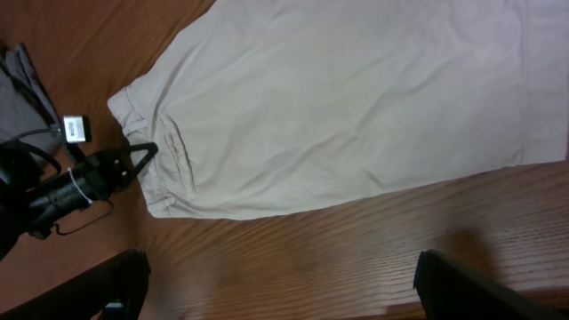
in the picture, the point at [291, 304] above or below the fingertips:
below
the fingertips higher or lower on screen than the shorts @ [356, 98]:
lower
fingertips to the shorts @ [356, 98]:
26.5 centimetres
